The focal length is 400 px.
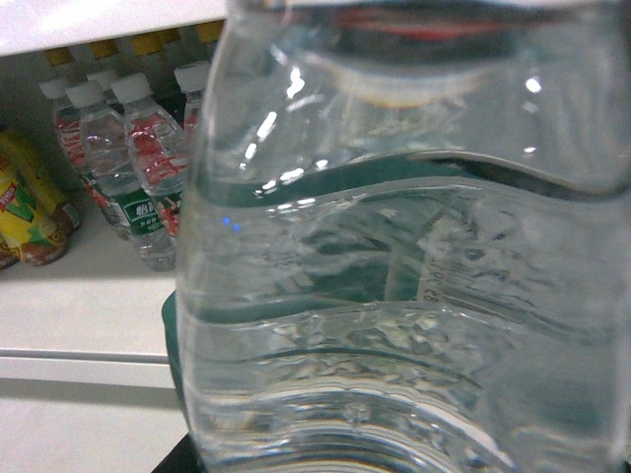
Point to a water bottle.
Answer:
(394,295)

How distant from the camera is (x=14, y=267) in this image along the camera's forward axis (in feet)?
1.866

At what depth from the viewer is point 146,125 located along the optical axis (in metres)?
0.369

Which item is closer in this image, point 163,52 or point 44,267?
point 163,52

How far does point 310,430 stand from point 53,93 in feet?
1.752

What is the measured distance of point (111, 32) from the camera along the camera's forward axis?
18.9 cm

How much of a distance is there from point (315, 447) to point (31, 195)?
59.5 cm

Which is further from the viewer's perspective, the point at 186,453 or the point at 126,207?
the point at 126,207

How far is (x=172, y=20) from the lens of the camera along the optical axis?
0.598 ft

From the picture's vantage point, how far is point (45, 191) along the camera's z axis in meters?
0.566

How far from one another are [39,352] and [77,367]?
5.4 centimetres

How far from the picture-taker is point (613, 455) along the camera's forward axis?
0.107 meters

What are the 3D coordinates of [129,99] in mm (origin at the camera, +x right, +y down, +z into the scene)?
(-176, -135, 359)

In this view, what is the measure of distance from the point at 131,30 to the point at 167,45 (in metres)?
0.249

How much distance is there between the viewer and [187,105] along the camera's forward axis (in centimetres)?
35.9

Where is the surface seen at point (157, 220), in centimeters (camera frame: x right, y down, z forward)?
(-18.7, -2.9, 44.9)

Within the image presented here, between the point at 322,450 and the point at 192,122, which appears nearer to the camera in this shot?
the point at 322,450

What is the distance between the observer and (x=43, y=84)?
46.5 cm
